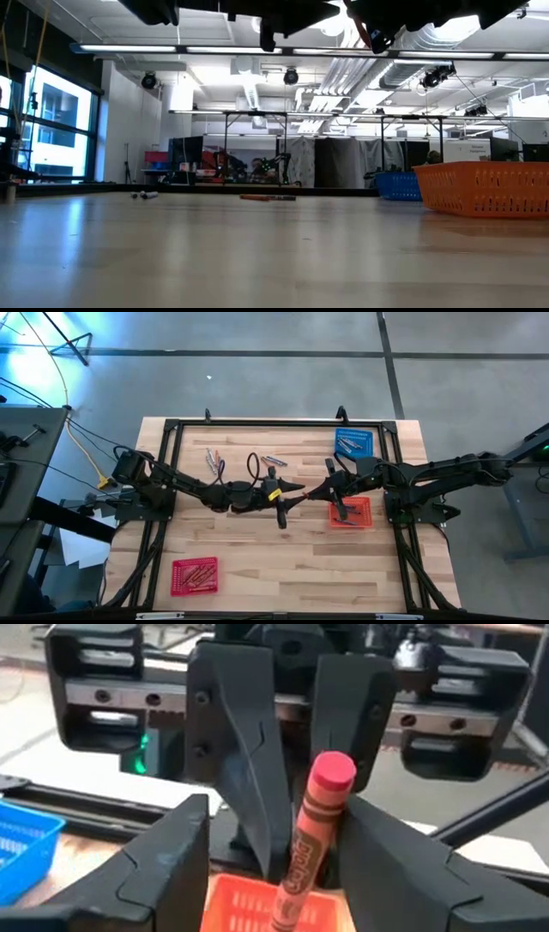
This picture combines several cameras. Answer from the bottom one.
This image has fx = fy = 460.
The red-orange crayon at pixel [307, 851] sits 1.0cm from the gripper's fingertips.
